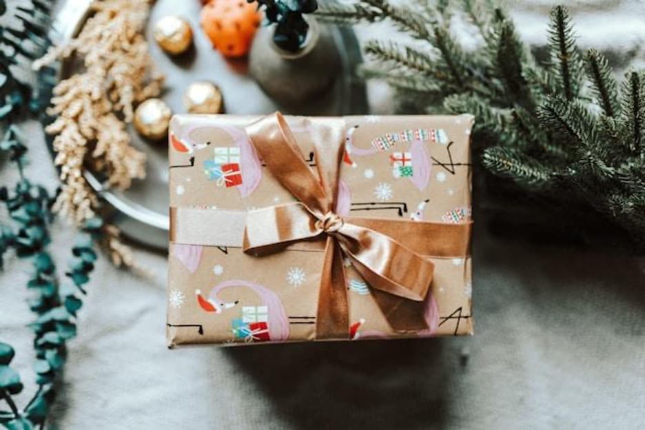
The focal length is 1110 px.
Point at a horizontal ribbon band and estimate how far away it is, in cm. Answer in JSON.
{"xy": [391, 227], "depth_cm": 73.2}
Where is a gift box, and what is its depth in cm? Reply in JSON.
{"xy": [320, 227], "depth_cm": 72.3}
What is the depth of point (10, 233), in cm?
85.2
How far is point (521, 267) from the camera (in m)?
0.866
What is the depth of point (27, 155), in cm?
86.4
